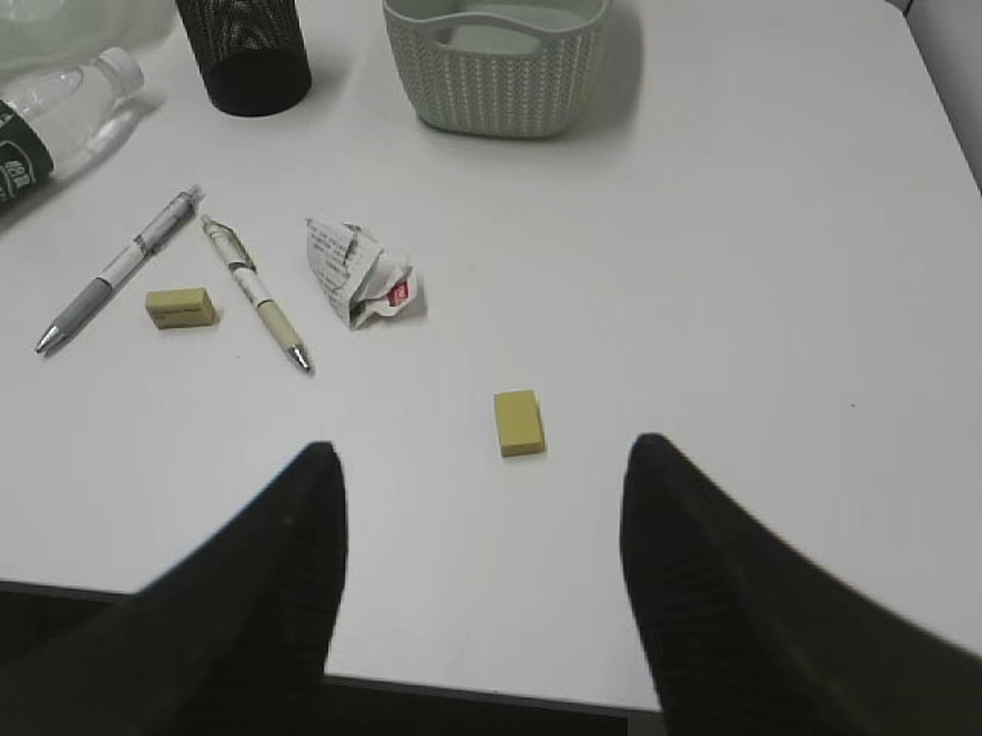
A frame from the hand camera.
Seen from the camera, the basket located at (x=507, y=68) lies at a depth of 18.8in.
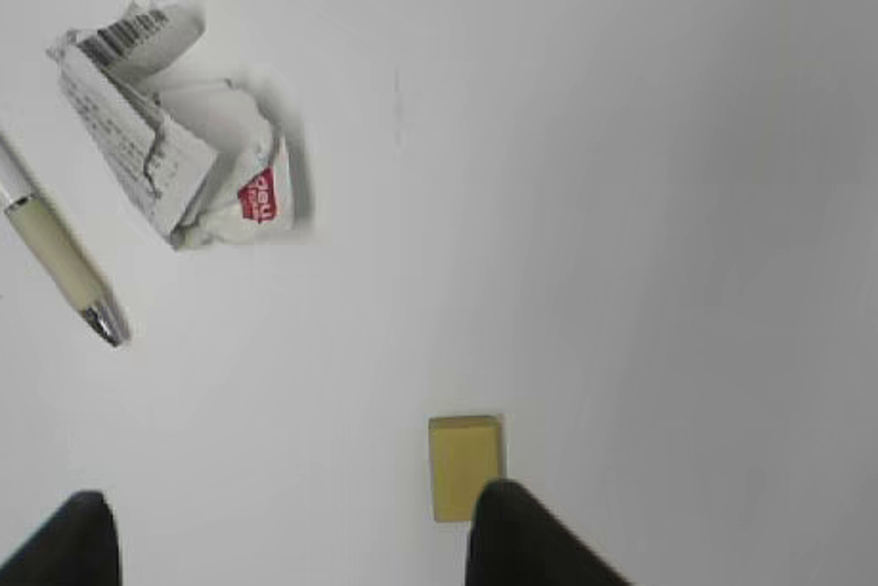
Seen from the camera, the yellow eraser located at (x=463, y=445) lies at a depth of 11.7in.
